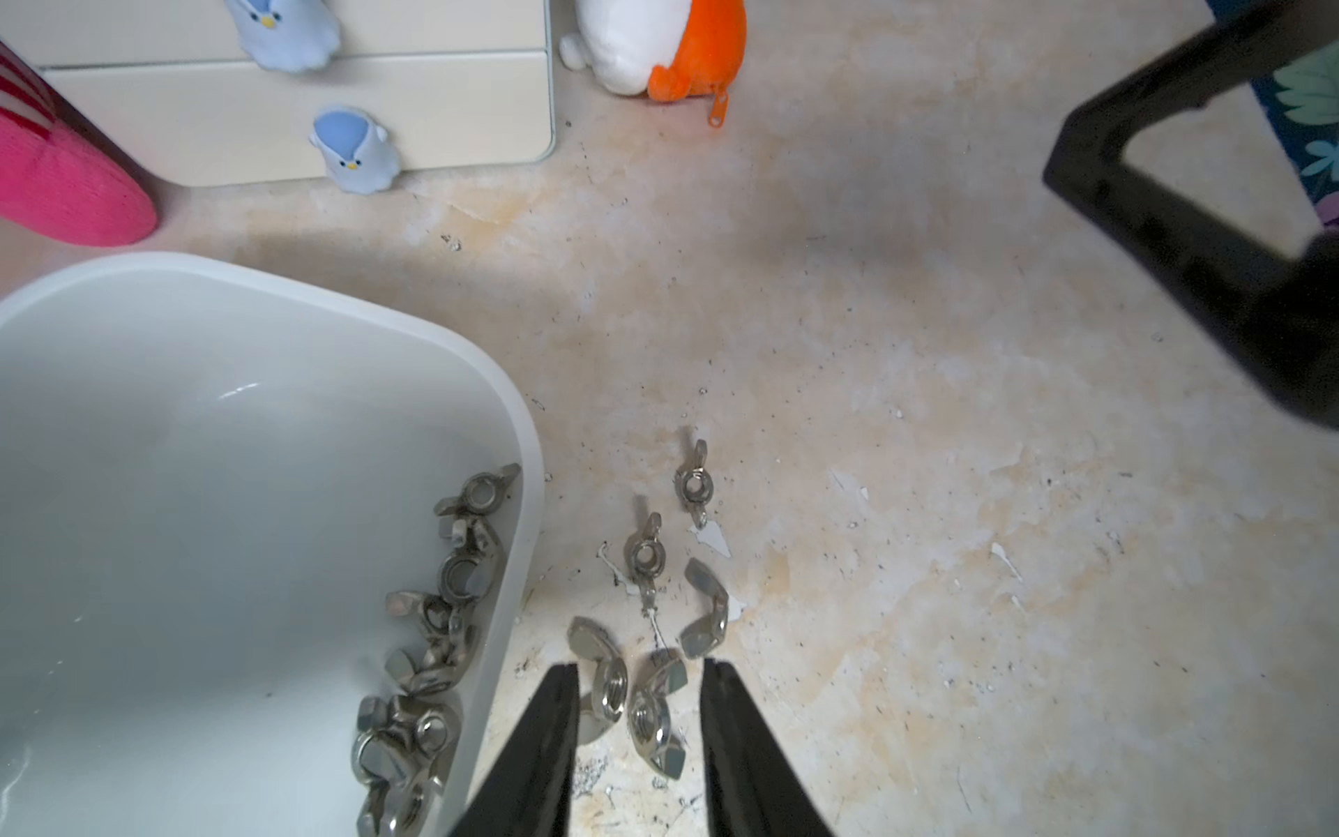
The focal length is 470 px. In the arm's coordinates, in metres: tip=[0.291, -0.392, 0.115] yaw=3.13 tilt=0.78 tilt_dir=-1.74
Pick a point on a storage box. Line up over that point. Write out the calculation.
Storage box: pixel (525, 463)
Going straight down, the gripper lands at: (614, 627)
Gap right in the picture ≈ -0.033 m
Gap up in the picture ≈ 0.049 m
Picture right, in the arm's axes = (cos(yaw), sin(yaw)) = (cos(3.13), sin(3.13)) = (-1.000, 0.012)
Picture up, in the arm's axes = (-sin(yaw), cos(yaw)) = (-0.012, -1.000)
Move = gap right × picture right + gap up × picture up = -0.033 × (-1.000, 0.012) + 0.049 × (-0.012, -1.000) = (0.032, -0.049) m
Target = tip + move = (0.291, -0.392) + (0.032, -0.049) = (0.323, -0.441) m
Distance to move = √(0.032² + (-0.049)²) = 0.059 m
Lined up before moving (within 0.02 m)? 0.059 ≥ 0.02, so no
